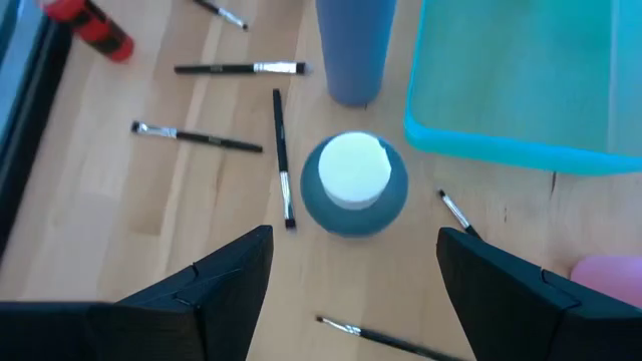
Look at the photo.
[request] If the only one of the grey-blue bottle at (x=355, y=20) and the silver ferrule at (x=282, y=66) left unmoved is the one nearest the lens, is the grey-blue bottle at (x=355, y=20) left unmoved?
[reply] Yes.
[request] Adding atmospheric haze in post, where far objects fade toward gray, which of the silver ferrule or the grey-blue bottle at (x=355, y=20) would fade more toward gray?
[reply] The silver ferrule.
